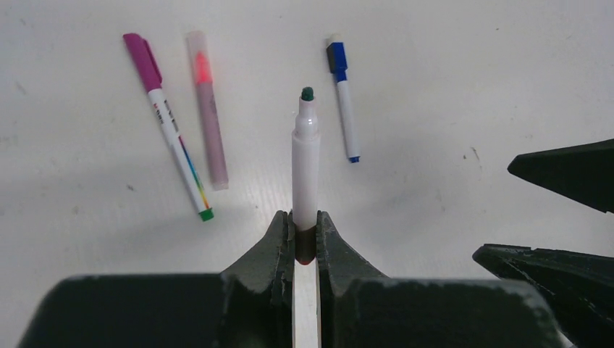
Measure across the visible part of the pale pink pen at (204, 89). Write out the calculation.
Physical size ≈ 12.1 cm
Endpoints: (194, 31), (221, 189)
Apparent size = √((221 − 194)² + (189 − 31)²) = 160 px
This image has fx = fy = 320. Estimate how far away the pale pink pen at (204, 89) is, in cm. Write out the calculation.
Depth = focal length × physical size / apparent size = 320 × 12.1 / 160 = 24.2 cm
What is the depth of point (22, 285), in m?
0.193
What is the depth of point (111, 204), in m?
0.212
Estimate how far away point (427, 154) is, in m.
0.306
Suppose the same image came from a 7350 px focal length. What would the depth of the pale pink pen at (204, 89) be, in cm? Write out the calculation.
Depth = focal length × physical size / apparent size = 7350 × 12.1 / 160 = 555.8 cm
